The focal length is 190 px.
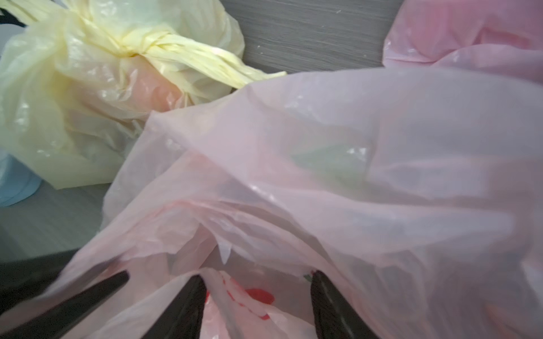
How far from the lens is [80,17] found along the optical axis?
13.8cm

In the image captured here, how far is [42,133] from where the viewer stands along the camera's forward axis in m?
0.146

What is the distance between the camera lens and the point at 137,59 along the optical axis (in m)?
0.159

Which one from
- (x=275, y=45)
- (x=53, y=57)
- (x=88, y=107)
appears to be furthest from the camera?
(x=275, y=45)

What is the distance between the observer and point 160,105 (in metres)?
0.182

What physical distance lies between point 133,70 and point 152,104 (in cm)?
2.8

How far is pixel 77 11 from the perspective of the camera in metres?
0.137

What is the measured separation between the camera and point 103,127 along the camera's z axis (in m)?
0.180

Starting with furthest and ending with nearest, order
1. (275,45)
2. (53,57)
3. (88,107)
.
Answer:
(275,45) > (88,107) > (53,57)

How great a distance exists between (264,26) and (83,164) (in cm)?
26.7

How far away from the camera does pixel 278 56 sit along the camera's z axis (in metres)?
0.251

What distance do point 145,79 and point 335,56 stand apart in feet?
0.686

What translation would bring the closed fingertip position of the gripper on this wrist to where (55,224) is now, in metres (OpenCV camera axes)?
(-0.291, 0.019, 0.169)

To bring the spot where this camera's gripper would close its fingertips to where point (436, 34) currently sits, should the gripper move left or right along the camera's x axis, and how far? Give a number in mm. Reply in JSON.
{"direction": "right", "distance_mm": 149}

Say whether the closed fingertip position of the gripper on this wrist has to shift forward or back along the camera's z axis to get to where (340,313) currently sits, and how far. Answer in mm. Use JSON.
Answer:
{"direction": "back", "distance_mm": 30}

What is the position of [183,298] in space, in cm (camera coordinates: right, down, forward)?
(-3.1, 4.6, 7.3)

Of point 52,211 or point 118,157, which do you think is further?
point 52,211

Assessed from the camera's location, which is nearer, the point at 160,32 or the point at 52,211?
the point at 160,32

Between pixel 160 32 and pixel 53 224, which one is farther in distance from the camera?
pixel 53 224

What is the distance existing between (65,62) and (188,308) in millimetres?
182

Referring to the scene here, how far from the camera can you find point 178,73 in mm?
169

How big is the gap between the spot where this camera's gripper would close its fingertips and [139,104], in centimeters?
17.6

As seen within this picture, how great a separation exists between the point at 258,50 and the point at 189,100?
0.131 m

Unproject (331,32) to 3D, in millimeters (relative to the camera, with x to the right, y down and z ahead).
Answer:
(85, -163, 241)

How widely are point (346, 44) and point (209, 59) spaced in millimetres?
179

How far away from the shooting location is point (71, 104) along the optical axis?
15.8 centimetres

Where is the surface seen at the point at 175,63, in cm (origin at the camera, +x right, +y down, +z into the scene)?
(-7.4, -8.4, 15.9)
